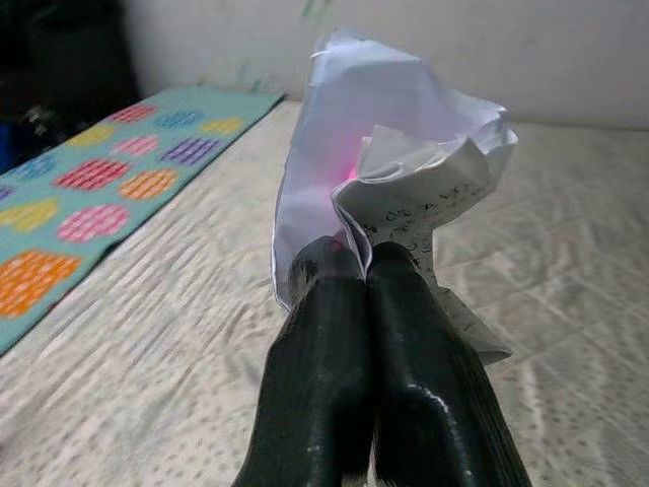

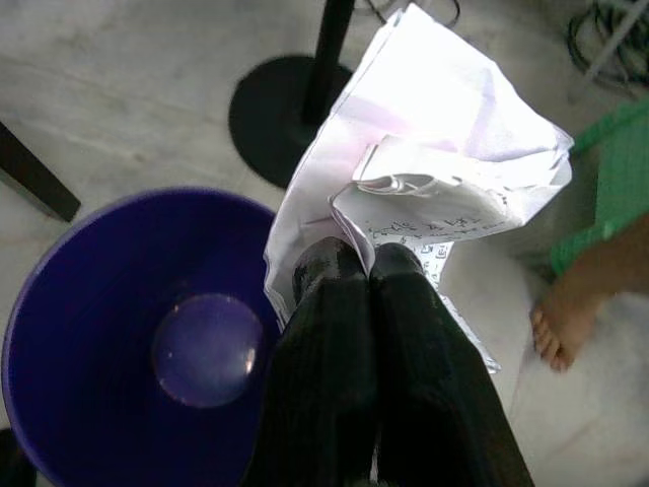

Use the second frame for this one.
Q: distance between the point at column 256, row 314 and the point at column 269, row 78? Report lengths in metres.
It's about 0.420 m.

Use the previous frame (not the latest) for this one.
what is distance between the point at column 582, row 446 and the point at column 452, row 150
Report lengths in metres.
Estimated: 0.474 m.

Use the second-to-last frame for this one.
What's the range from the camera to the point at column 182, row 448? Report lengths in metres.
Somewhere near 0.437 m.

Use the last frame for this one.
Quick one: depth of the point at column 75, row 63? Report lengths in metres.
Approximately 0.695 m.

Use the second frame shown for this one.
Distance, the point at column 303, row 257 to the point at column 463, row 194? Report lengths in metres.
It's about 0.038 m.

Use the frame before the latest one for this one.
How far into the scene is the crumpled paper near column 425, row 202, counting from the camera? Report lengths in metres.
The depth is 0.101 m.

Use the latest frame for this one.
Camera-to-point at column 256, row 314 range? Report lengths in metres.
It's 0.623 m away.

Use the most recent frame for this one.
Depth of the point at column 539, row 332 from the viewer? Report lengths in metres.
Depth: 0.715 m.

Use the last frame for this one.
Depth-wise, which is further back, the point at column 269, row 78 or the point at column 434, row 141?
The more distant is the point at column 269, row 78.

